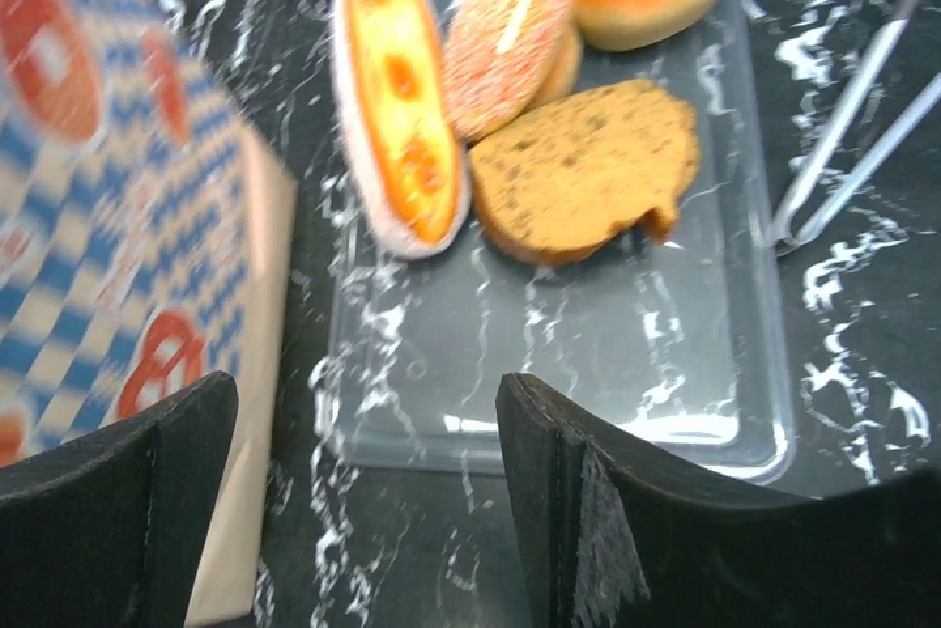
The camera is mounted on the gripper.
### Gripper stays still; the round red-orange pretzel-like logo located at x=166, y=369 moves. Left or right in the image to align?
Right

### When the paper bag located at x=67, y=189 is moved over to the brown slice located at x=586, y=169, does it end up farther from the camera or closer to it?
Farther

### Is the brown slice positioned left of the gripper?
No

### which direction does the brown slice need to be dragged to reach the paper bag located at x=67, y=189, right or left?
Left

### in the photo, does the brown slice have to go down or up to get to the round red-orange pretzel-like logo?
Down

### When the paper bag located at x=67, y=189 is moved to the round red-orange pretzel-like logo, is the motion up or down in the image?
Down

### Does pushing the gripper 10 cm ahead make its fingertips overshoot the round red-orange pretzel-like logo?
Yes

